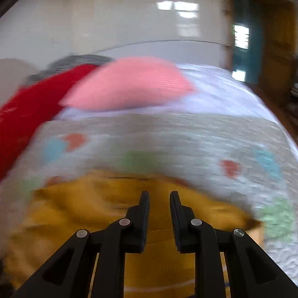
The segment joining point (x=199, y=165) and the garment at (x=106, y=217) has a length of 19.3 centimeters.
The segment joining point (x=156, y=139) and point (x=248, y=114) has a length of 33.0 centimeters.
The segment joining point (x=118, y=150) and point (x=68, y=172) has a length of 13.6 centimeters.
